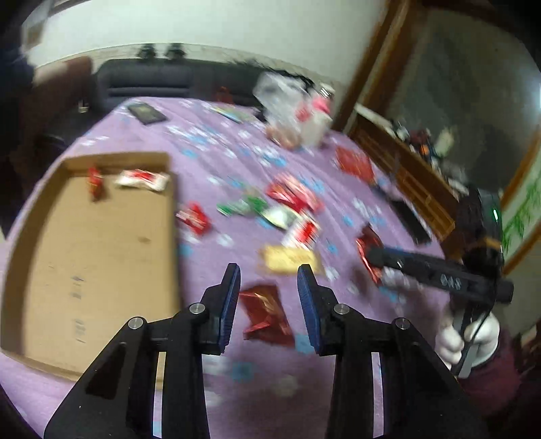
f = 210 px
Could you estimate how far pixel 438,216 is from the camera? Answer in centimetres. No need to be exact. 81 centimetres
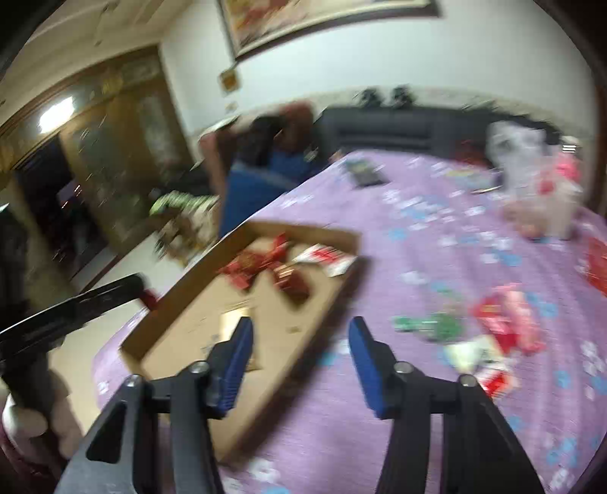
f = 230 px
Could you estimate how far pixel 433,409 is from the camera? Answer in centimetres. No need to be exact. 6 centimetres
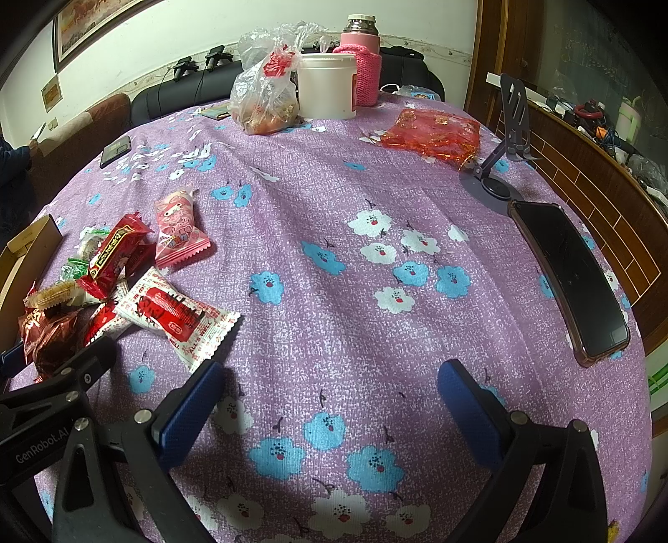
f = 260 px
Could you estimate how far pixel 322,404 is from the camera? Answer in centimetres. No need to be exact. 10 centimetres
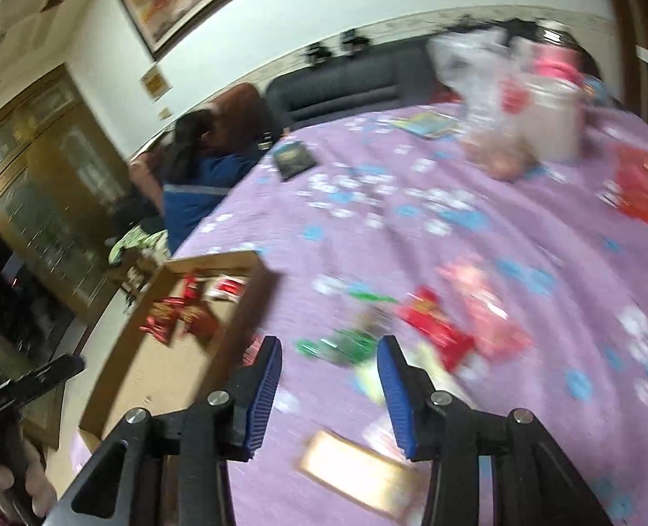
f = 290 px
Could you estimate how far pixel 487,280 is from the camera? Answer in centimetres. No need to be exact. 20 centimetres
